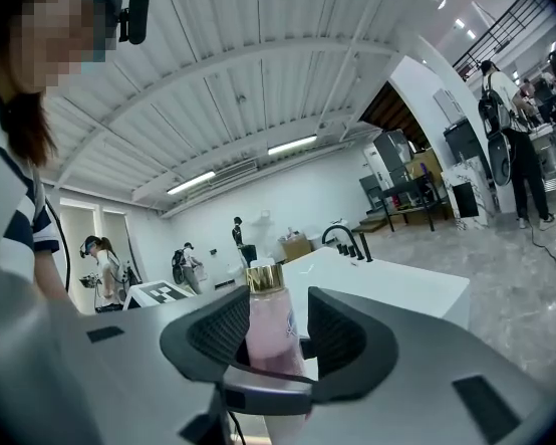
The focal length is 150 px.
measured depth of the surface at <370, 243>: 260.1 cm
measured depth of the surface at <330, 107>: 259.4 cm
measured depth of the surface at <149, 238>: 302.2 cm
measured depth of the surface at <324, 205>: 404.6 cm
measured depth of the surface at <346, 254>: 110.4 cm
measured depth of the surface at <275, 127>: 265.6 cm
